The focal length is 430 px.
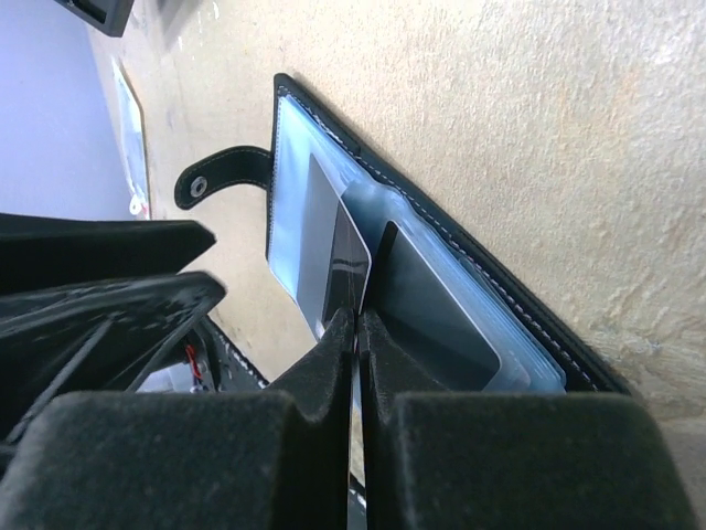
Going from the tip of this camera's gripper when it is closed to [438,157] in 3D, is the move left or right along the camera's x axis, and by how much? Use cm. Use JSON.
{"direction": "right", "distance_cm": 2.2}

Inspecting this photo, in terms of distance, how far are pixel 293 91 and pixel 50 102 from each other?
59.8 centimetres

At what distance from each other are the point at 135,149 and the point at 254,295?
29.8cm

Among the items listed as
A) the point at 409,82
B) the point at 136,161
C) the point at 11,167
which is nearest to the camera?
the point at 409,82

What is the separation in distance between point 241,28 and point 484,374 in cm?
18.2

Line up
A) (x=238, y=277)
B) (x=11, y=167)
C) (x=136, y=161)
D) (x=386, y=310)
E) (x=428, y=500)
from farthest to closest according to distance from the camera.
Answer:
(x=11, y=167), (x=136, y=161), (x=238, y=277), (x=386, y=310), (x=428, y=500)

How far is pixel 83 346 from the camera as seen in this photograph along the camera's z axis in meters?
0.139

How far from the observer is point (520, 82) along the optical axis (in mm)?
93

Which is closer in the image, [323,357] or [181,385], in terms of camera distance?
[323,357]

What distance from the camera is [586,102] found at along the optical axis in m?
0.083

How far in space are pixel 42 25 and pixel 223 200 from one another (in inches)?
19.69

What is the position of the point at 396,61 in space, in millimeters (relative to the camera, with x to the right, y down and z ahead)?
(10, -59, 121)

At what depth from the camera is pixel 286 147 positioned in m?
0.168

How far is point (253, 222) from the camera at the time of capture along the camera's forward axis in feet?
0.817

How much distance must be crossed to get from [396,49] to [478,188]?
4.6 cm

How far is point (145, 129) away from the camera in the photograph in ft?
1.382

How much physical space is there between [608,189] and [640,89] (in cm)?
1.8

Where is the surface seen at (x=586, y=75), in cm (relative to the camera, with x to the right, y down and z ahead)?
(4.3, -3.7, 8.1)

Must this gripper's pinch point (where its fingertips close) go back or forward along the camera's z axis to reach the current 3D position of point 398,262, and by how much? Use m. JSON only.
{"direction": "back", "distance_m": 0.019}

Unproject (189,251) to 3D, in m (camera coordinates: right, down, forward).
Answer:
(-0.069, -0.008, 0.174)

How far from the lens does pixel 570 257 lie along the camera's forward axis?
0.094m

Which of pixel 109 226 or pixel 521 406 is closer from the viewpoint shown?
pixel 521 406

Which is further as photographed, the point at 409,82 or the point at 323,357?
the point at 409,82

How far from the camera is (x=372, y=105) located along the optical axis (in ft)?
0.442

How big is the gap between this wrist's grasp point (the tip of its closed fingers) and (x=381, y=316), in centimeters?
0.9

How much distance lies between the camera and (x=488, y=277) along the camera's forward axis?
0.361ft

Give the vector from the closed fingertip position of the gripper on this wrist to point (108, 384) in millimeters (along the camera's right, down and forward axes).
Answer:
(-88, 25, 2)
